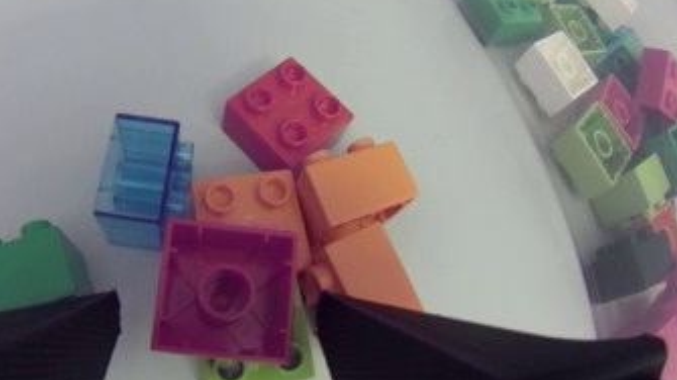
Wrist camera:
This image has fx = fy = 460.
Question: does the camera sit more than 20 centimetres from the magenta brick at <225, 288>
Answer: no

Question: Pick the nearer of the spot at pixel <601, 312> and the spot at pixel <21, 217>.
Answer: spot at pixel <21, 217>

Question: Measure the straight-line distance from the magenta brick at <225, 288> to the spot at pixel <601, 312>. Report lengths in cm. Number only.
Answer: 16.8

